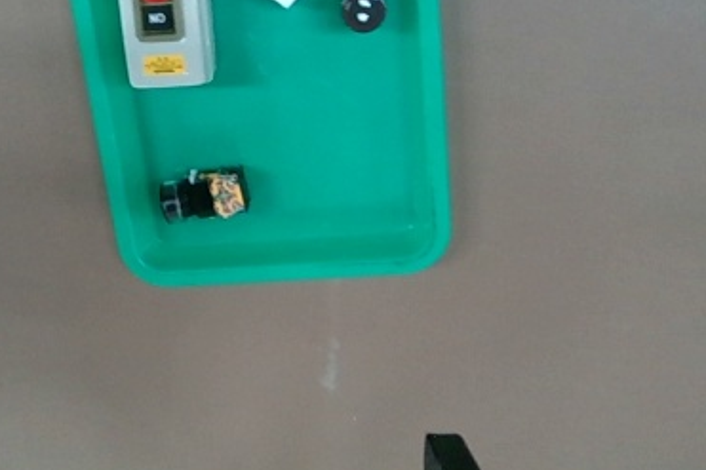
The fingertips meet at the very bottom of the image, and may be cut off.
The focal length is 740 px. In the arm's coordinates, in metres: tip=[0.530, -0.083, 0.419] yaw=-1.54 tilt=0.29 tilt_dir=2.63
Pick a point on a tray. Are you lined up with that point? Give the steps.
Tray: at (330, 111)
Where the gripper would land: (325, 71)
Offset right in the image: about 0.003 m
Offset up in the image: about -0.031 m
Image right, in the arm's axes = (cos(yaw), sin(yaw)) = (cos(-1.54), sin(-1.54)) = (0.031, -1.000)
Image up, in the arm's axes = (-sin(yaw), cos(yaw)) = (1.000, 0.031)
Move = offset right * image right + offset up * image up = 0.003 * (0.031, -1.000) + (-0.031) * (1.000, 0.031) = (-0.031, -0.004) m
Goal = tip + move = (0.530, -0.083) + (-0.031, -0.004) = (0.499, -0.087) m
Length of the move = sqrt((-0.031)^2 + (-0.004)^2) = 0.031 m
Lined up (within 0.02 m)? 0.031 >= 0.02, so no
